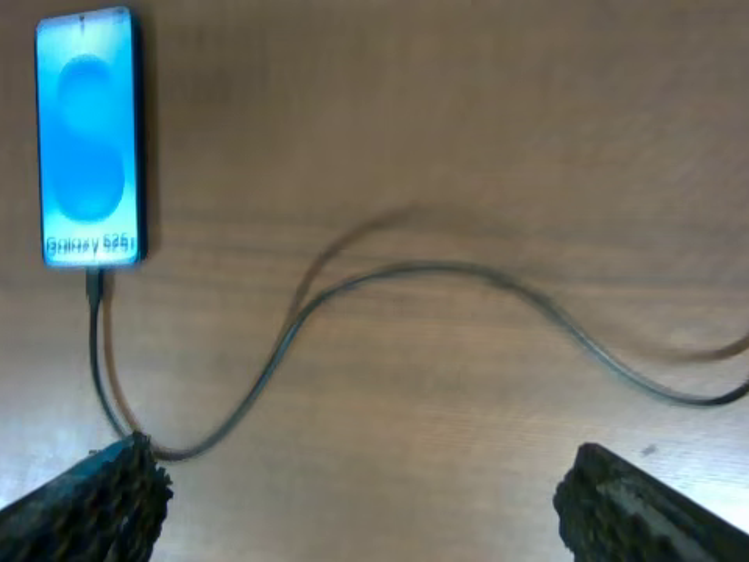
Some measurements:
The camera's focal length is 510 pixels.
- The phone at pixel <88, 77> - right of the hand or not? Yes or no?
- No
- Robot, how far forward along the approach axis is the phone at pixel <88, 77> from your fingertips (inches)?
- 10.8 in
- In the hand cam, gripper up or down to aim squarely at the phone at pixel <88, 77>?
- Up
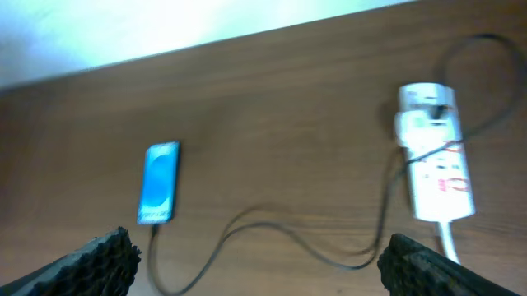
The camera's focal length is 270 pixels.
- The white adapter at pixel <426, 118> - right of the hand or not? Yes or no?
- Yes
- Robot, how far forward along the approach axis is the white adapter at pixel <426, 118> from your fingertips (inches)?
- 10.9 in
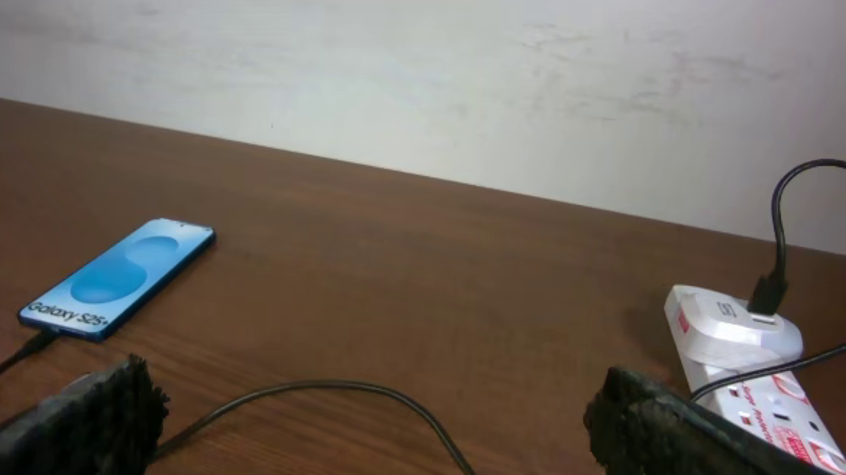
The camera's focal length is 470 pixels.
- The white adapter at pixel <732, 342> - right of the hand or not? Yes or no?
- Yes
- Robot, how far forward along the approach axis is the phone at pixel <93, 301> from your fingertips (inches)?
- 8.9 in
